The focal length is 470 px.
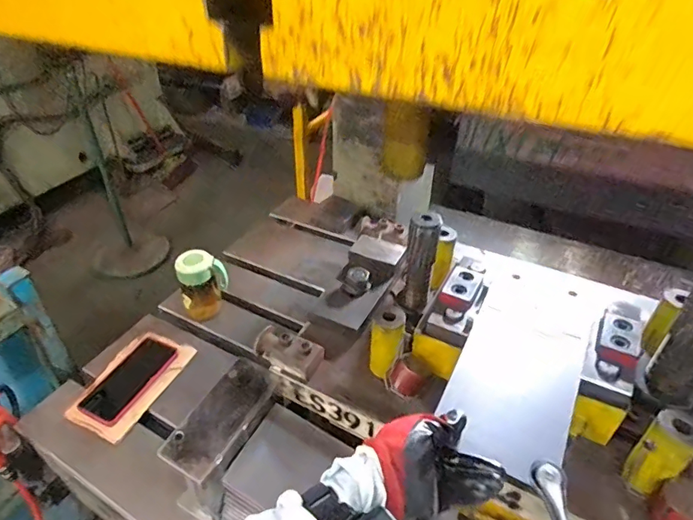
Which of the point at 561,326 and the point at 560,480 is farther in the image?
the point at 561,326

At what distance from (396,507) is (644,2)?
37.1 cm

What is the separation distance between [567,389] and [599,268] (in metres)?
0.967

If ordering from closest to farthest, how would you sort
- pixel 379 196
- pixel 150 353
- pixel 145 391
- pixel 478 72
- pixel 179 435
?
1. pixel 478 72
2. pixel 179 435
3. pixel 145 391
4. pixel 150 353
5. pixel 379 196

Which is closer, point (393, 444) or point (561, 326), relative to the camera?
point (393, 444)

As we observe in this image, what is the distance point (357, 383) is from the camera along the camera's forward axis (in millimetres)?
649

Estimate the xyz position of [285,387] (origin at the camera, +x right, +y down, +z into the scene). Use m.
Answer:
(-0.084, 0.174, 0.636)

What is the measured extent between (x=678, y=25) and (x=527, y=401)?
1.427ft

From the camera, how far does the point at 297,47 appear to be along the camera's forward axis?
21.6 cm

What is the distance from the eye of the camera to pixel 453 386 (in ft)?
1.715

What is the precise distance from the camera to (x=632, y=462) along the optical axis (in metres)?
0.512

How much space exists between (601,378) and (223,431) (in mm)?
432

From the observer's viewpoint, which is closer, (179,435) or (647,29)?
(647,29)

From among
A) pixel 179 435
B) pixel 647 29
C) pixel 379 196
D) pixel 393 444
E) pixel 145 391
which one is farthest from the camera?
pixel 379 196

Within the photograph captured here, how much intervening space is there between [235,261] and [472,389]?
2.168ft

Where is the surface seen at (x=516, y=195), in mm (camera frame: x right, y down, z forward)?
(157, -61, 454)

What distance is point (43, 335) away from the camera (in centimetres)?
98.9

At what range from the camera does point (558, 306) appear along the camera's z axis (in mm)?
620

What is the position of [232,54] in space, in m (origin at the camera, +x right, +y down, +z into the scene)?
(-0.060, -0.108, 0.244)

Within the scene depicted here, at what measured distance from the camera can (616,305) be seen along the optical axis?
636 mm

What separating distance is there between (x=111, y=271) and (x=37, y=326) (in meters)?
1.627

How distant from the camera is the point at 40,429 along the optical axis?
0.699 meters

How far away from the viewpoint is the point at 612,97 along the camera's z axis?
0.560 feet
